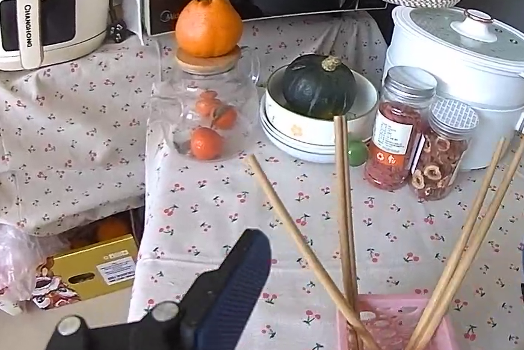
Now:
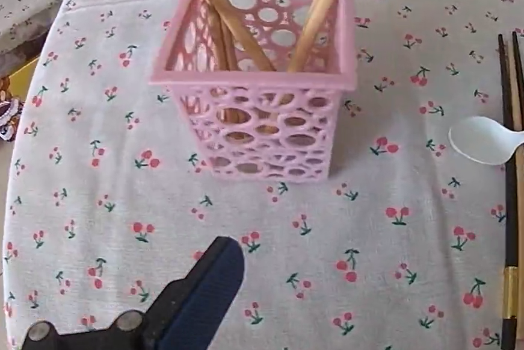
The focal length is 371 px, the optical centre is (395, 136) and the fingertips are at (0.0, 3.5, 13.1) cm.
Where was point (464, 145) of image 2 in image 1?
out of view
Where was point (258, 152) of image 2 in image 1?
out of view
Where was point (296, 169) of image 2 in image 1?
out of view
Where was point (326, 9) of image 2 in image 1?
[432, 331]
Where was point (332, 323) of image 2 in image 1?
out of view
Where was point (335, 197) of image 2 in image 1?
out of view
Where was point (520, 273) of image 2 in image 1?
out of view
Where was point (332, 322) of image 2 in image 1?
out of view
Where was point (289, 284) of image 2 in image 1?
out of view
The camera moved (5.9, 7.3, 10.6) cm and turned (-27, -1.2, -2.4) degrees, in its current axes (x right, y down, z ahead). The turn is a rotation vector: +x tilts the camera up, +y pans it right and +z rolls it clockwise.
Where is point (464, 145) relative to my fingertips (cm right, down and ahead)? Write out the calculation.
Same point in image 1: out of view, so can't triangulate
Depth: about 24.3 cm
Right of the camera = (x - centre x) * depth / focal length = (464 - 395) * 24.3 / 371 = 4.5 cm
Down from the camera = (y - centre y) * depth / focal length = (145 - 136) * 24.3 / 371 = 0.6 cm
Offset = (right, down, depth) - fingertips = (4.5, 0.6, 24.3) - (0.0, 3.5, 13.1) = (4.5, -2.9, 11.2) cm
Between the fingers? no
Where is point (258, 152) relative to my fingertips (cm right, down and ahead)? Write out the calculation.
Same point in image 1: out of view, so can't triangulate
Depth: about 17.4 cm
Right of the camera: about -6.7 cm
Down from the camera: about 0.8 cm
Offset = (right, down, depth) - fingertips = (-6.7, 0.8, 17.4) - (0.0, 3.5, 13.1) = (-6.7, -2.7, 4.3) cm
Between the fingers? no
